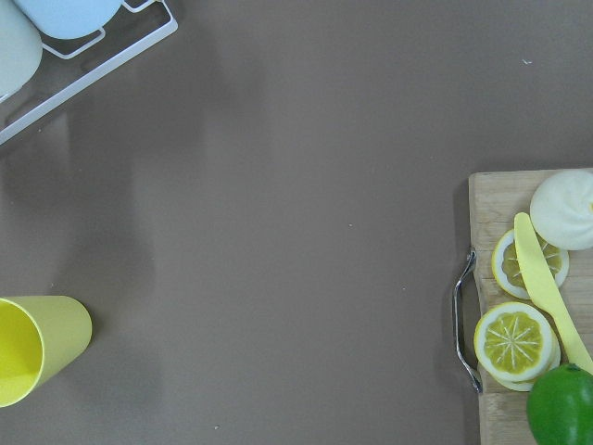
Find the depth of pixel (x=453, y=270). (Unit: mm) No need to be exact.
358 millimeters

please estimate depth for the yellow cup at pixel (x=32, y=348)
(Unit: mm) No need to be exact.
365 millimeters

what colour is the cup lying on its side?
Yellow

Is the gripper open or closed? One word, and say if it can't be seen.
Unseen

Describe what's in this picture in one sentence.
A brown-gray tabletop with a cup lying on its side at the left, part of a white rack holding pale cups at the top left, and a wooden board at the right with lemon slices, a knife, a lime and a round white item.

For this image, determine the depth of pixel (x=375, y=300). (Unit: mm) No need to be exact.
360 millimeters

